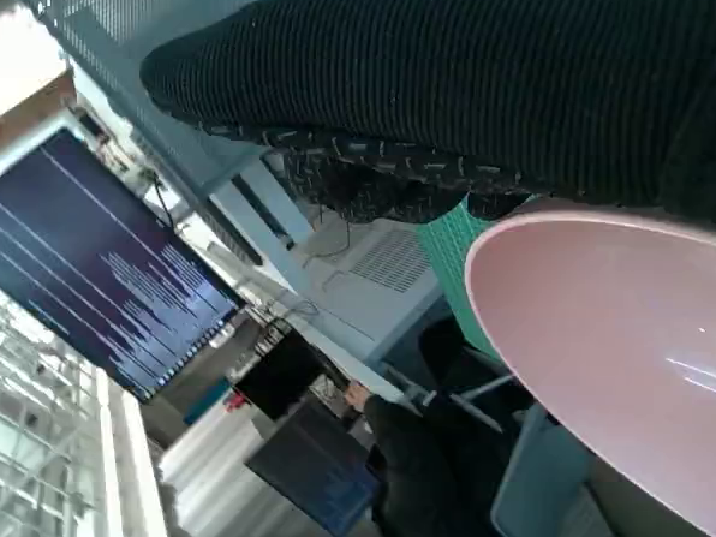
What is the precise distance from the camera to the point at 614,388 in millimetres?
191

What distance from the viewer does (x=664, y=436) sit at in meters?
0.188

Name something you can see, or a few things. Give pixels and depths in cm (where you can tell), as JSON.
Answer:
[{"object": "glove", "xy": [485, 90], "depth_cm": 5.7}, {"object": "bowl", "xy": [630, 367], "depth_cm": 18.7}, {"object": "monitor", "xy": [114, 284]}, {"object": "person", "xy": [425, 464]}]

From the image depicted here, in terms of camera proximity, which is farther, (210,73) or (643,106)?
(210,73)

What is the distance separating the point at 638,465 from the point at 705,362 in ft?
0.175

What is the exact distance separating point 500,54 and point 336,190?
5.3 centimetres

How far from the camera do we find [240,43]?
0.233 feet

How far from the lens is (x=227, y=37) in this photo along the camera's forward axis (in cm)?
7.3

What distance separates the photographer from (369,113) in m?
0.065

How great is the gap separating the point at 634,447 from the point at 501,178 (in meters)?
0.185

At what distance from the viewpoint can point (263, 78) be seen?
0.070m

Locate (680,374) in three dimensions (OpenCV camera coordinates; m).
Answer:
(0.123, 0.040, 0.181)

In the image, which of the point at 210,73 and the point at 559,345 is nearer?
the point at 210,73

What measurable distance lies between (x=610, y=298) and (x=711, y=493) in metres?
0.085

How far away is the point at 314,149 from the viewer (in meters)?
0.073

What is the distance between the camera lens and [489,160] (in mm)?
61

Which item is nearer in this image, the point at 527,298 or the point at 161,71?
the point at 161,71

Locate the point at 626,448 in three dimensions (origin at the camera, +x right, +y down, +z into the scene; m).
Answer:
(0.111, 0.075, 0.198)
